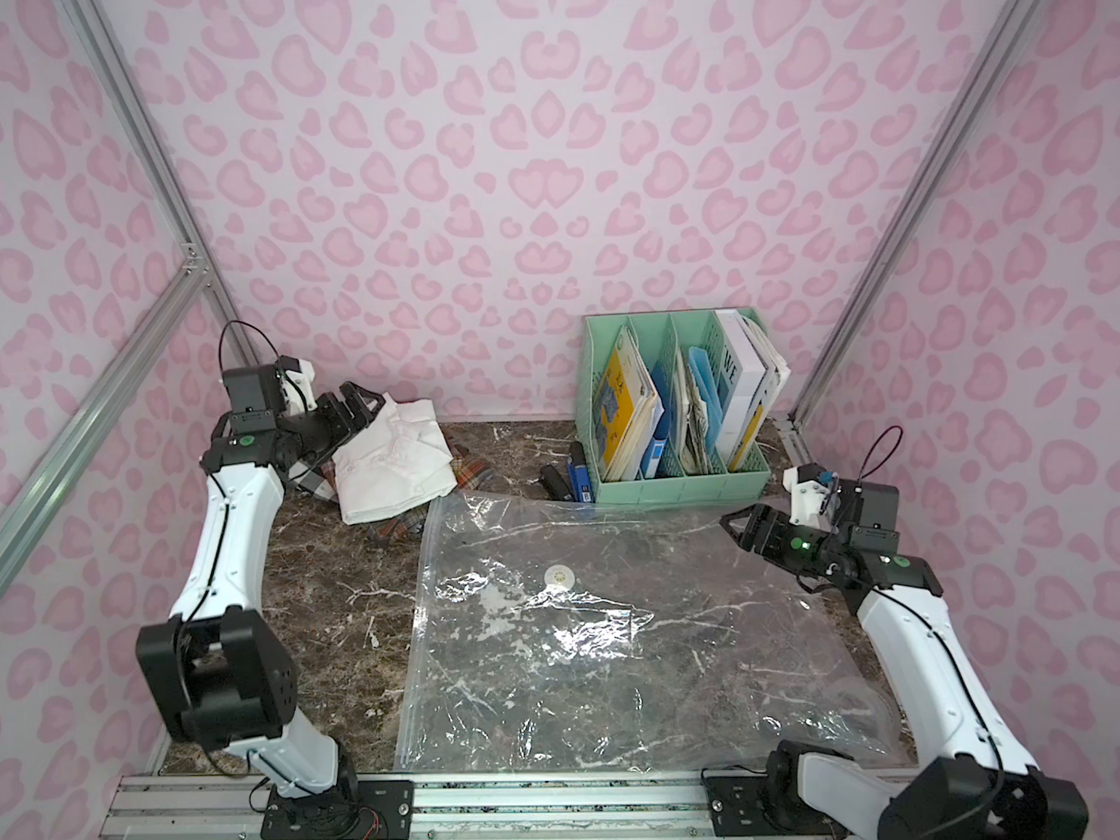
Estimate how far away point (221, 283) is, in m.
0.99
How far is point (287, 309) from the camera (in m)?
1.06
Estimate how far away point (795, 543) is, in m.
0.70
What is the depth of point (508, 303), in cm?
105.7
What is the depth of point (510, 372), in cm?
118.3
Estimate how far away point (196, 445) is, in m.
0.98
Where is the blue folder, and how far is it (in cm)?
(664, 382), 105.7 cm
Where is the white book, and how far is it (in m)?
(752, 373), 0.946 m
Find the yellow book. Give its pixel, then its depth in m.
(628, 406), 0.966 m
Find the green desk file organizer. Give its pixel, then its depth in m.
(664, 402), 0.903 m
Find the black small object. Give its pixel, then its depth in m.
(551, 482), 1.095 m
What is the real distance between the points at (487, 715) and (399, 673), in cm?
15.7
